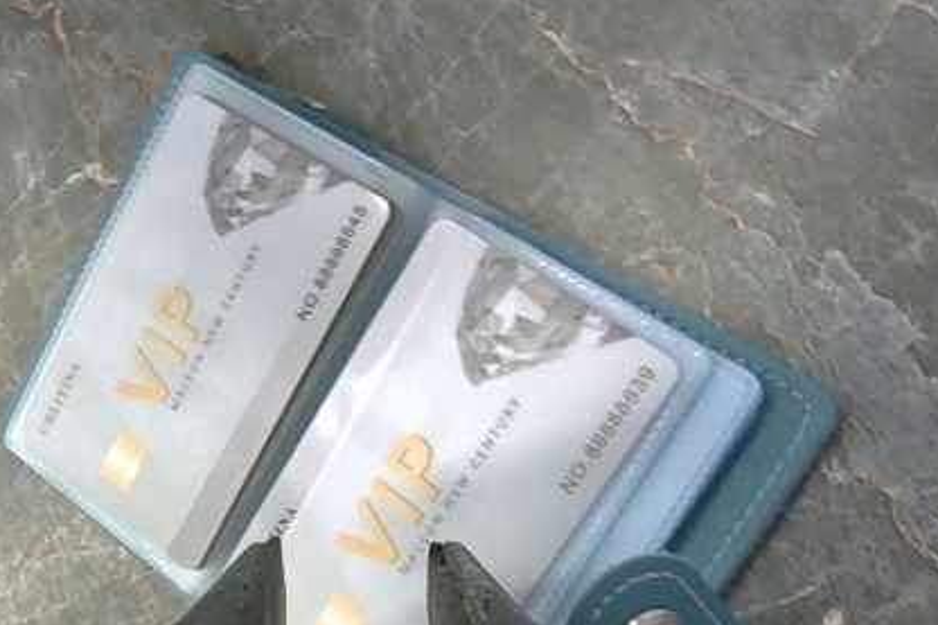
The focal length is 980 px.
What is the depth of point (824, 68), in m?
0.16
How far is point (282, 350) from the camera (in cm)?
19.3
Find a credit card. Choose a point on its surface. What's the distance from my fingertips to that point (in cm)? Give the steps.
Where the fingertips would meet: at (354, 562), depth ≈ 15.0 cm
Credit card: at (246, 229), depth ≈ 19.6 cm
Forward = object depth − fingertip depth = 19.6 − 15.0 = 4.6 cm
Right of the fingertips ≈ -2.2 cm
Down from the fingertips ≈ -6.2 cm
Total distance = √(forward² + right² + down²) = √(4.6² + (-2.2)² + (-6.2)²) = 8.0 cm
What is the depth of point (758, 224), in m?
0.17
